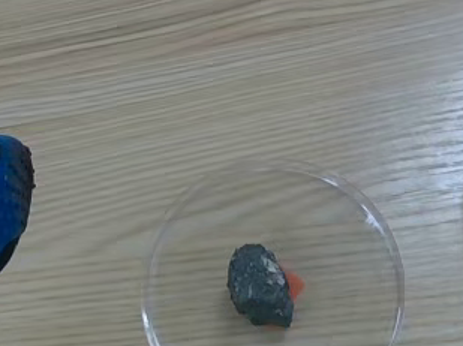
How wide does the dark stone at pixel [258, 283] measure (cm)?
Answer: roughly 1.9 centimeters
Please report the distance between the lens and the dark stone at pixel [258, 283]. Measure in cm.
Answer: roughly 19.0 centimeters
